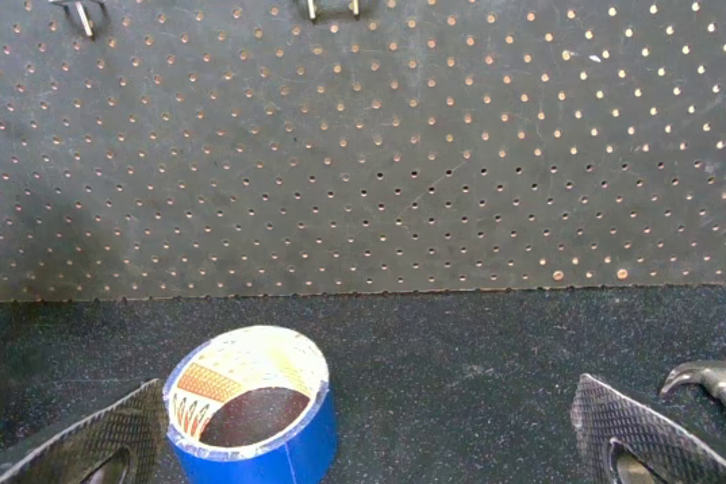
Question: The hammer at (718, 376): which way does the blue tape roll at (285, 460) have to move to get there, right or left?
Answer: Right.

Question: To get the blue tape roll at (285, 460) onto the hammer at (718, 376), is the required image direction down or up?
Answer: Up.

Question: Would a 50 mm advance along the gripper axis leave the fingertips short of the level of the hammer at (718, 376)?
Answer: Yep.

